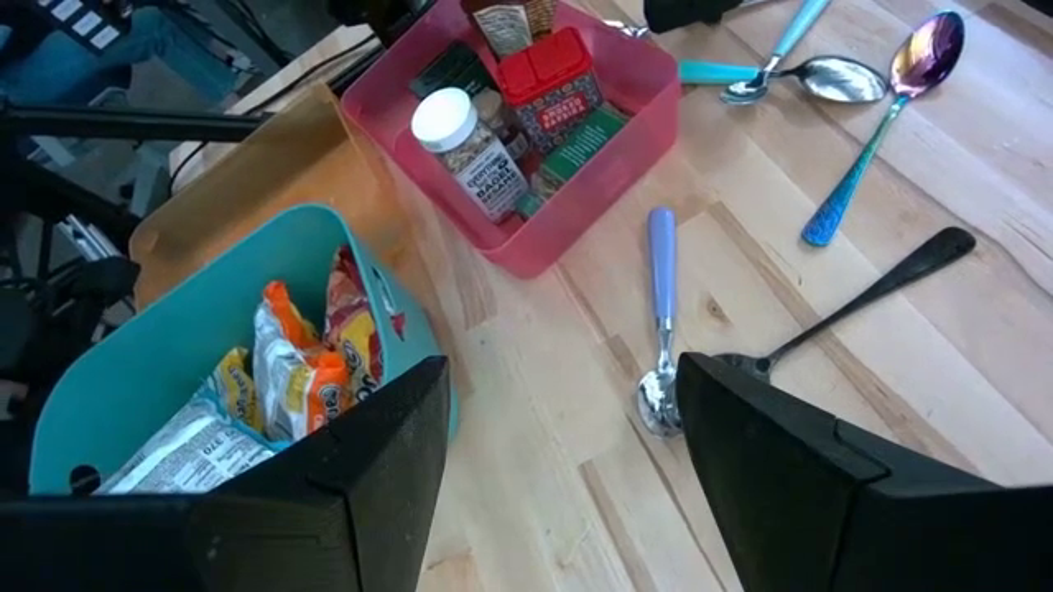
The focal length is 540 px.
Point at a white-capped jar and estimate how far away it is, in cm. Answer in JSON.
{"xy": [454, 137], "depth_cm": 35.0}
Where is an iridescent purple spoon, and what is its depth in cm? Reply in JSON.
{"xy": [930, 51], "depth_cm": 34.1}
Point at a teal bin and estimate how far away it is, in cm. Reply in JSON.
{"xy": [125, 387], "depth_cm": 40.7}
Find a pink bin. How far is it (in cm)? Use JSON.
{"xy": [524, 245], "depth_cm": 36.1}
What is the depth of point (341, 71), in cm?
57.7
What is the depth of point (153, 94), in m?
1.568
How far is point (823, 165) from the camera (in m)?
0.356
